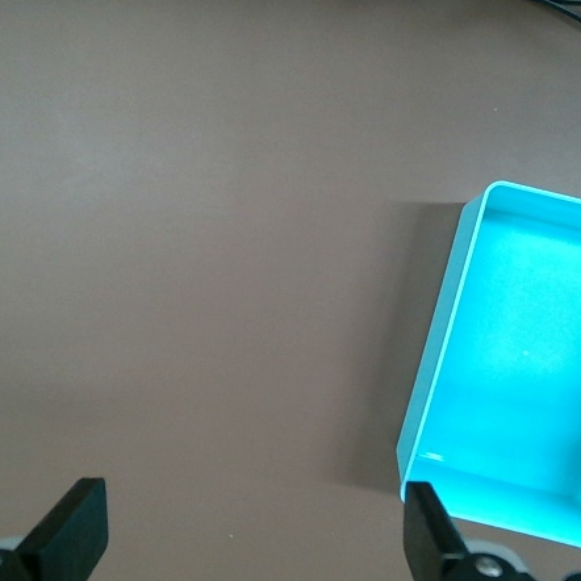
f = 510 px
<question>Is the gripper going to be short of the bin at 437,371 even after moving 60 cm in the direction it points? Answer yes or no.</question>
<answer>No.</answer>
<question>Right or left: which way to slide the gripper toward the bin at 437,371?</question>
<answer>Right.</answer>
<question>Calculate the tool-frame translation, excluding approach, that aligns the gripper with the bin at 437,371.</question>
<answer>14.8 cm right; 3.5 cm down.</answer>
